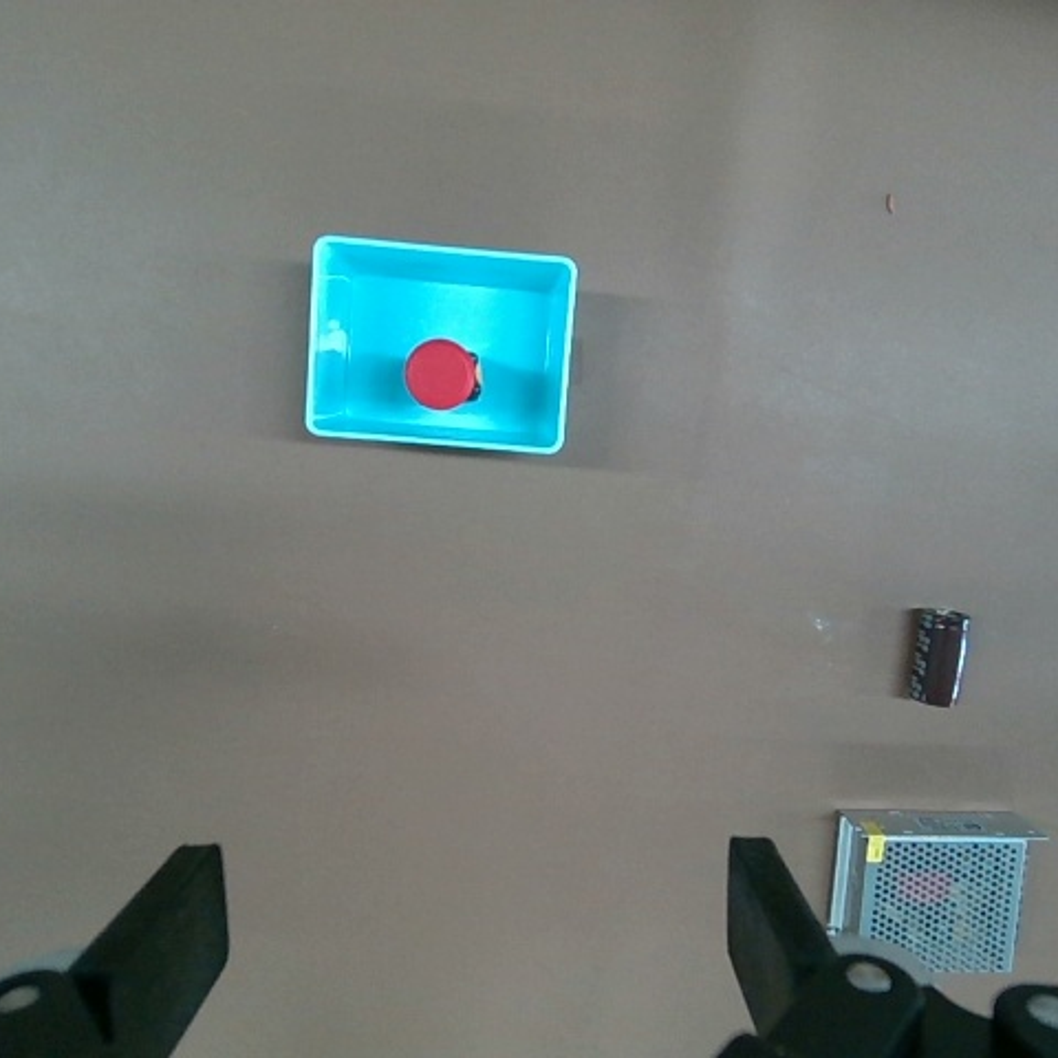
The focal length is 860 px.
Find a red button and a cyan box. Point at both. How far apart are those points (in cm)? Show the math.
Red button: at (444, 371), depth ≈ 46.2 cm
Cyan box: at (541, 355), depth ≈ 54.3 cm
Difference in the image plane ≈ 5.9 cm
Depth difference = 54.3 − 46.2 = 8.1 cm
Straight-line distance = √(difference in the image plane² + depth difference²) = √(5.9² + 8.1²) = 10.0 cm
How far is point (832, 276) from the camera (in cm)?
54.4
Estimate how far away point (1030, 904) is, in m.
0.611
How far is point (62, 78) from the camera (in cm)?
50.8
